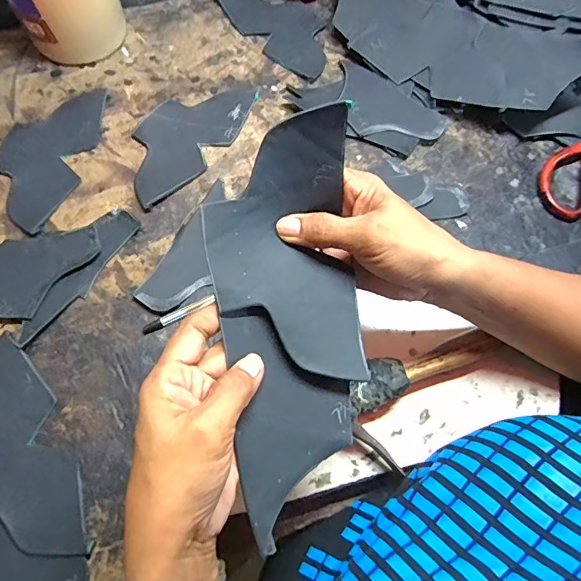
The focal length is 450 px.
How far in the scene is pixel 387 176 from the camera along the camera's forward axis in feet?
1.563

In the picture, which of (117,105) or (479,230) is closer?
(479,230)

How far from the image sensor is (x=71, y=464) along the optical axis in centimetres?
35.2

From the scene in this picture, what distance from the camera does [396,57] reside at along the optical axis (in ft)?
1.672

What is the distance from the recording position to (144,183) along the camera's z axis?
1.503ft

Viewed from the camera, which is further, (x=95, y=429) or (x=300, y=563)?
(x=95, y=429)

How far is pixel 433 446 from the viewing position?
34.6cm

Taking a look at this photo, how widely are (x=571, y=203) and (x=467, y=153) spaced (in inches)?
4.67

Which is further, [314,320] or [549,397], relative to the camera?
[549,397]

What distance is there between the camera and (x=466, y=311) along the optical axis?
316mm

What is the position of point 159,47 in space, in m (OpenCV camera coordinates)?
(-0.157, -0.292, 0.541)

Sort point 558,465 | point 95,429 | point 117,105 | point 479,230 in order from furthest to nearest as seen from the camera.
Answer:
point 117,105
point 479,230
point 95,429
point 558,465

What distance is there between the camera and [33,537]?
12.90 inches

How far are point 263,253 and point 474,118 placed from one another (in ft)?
1.188

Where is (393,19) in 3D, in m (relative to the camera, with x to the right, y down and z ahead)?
(0.118, -0.312, 0.517)

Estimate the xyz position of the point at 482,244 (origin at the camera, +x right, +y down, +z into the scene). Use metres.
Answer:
(0.192, -0.046, 0.449)

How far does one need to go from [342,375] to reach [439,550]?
0.336 feet

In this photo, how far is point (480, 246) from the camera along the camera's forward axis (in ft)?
1.474

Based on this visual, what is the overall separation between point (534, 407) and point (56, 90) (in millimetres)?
582

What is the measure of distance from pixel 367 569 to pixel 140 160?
0.421 m

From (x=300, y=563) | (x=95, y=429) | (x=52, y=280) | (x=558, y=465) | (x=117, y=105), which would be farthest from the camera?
(x=117, y=105)

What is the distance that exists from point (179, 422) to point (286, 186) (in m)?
0.149

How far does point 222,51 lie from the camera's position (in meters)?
0.542
